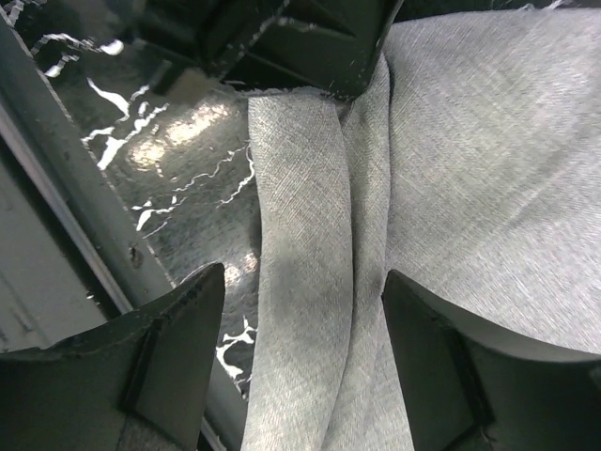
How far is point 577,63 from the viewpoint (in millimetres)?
138

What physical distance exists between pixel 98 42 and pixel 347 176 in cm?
13.1

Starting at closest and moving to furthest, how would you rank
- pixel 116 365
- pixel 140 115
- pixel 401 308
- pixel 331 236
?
1. pixel 116 365
2. pixel 401 308
3. pixel 331 236
4. pixel 140 115

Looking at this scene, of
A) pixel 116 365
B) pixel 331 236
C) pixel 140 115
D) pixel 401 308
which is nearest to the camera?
pixel 116 365

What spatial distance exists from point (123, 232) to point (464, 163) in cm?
16.8

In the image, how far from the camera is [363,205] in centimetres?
15.0

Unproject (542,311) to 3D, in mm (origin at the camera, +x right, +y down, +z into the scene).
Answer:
(112, 38, 171)

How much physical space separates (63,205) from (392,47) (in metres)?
0.18

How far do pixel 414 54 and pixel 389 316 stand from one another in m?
0.10

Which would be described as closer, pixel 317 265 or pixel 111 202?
pixel 317 265

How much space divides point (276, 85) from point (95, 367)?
7.6cm

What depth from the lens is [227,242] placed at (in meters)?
0.18

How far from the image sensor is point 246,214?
0.18 meters

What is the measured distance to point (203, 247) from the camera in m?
0.18

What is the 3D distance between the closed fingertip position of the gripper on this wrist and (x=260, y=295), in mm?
24

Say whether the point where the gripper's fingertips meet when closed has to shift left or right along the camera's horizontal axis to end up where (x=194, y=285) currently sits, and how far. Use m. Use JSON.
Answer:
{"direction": "left", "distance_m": 0.035}

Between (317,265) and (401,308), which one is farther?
(317,265)

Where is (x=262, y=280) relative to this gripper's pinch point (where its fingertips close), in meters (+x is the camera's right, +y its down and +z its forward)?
(-0.017, 0.003, 0.012)

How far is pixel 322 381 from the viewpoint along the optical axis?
0.15 meters

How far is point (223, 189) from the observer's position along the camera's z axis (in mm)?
175

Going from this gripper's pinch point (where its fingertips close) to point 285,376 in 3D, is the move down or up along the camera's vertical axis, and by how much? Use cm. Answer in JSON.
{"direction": "down", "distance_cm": 4.1}

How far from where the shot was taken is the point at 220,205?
0.580ft

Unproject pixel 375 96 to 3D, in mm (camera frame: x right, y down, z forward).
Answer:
(28, -52, 142)

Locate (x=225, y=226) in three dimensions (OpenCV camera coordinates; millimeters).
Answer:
(-38, -1, 179)

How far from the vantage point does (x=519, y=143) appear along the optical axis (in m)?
0.15

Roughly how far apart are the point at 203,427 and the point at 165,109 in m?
0.17

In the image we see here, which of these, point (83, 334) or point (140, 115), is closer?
point (83, 334)
